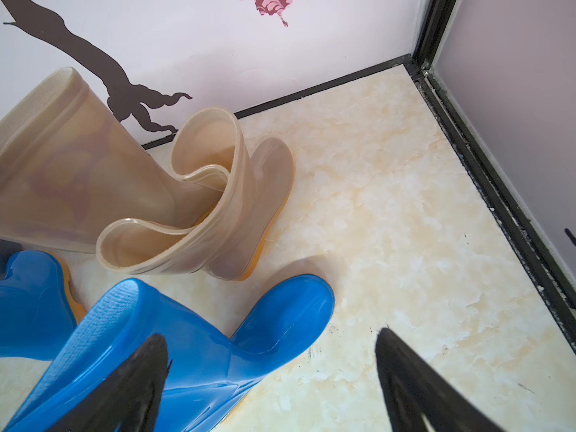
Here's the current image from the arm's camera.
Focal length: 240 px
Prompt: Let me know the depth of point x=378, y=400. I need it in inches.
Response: 12.4 in

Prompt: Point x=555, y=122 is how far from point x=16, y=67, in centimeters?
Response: 83.4 cm

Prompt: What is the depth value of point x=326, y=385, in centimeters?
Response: 32.8 cm

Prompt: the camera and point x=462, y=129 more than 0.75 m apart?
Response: nope

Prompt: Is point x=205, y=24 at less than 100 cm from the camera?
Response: yep

